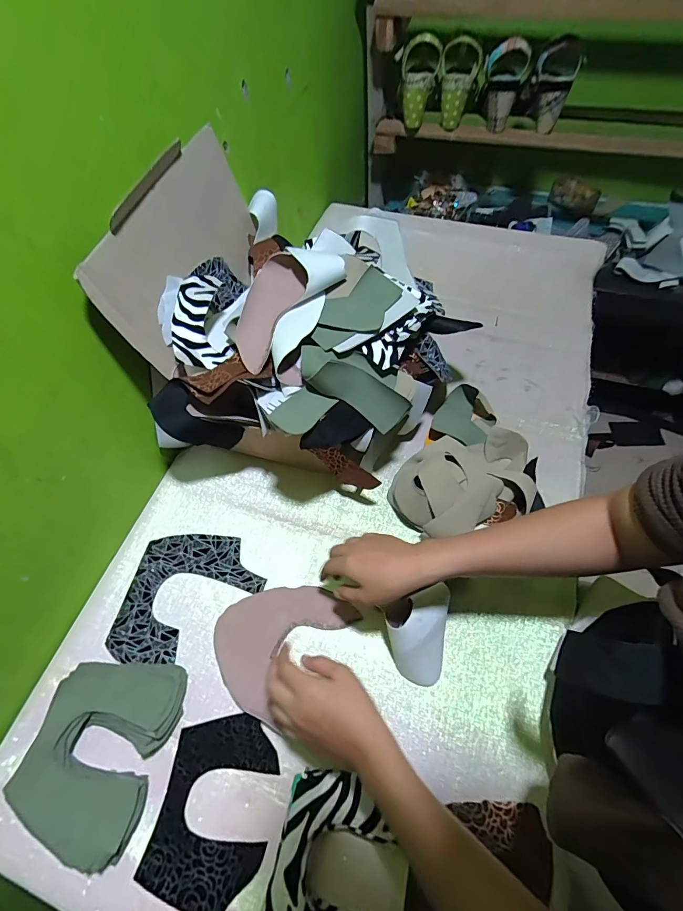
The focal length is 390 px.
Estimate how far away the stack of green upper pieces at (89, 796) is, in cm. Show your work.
Opposite edges: (173, 663), (70, 868)
Real size ≈ 25.1 cm
Apparent size = √((173 - 70)² + (868 - 663)²) = 229 px
Depth = focal length × real size / apparent size = 390 × 25.1 / 229 = 42.7 cm
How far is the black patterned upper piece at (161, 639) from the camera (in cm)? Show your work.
Opposite edges: (107, 650), (240, 540)
Real size ≈ 22.9 cm
Apparent size = √((240 - 107)² + (650 - 540)²) = 173 px
Depth = focal length × real size / apparent size = 390 × 22.9 / 173 = 51.6 cm
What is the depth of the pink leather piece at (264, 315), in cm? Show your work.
Opposite edges: (297, 261), (242, 362)
Real size ≈ 14.3 cm
Apparent size = √((297 - 242)² + (362 - 261)²) = 115 px
Depth = focal length × real size / apparent size = 390 × 14.3 / 115 = 48.5 cm
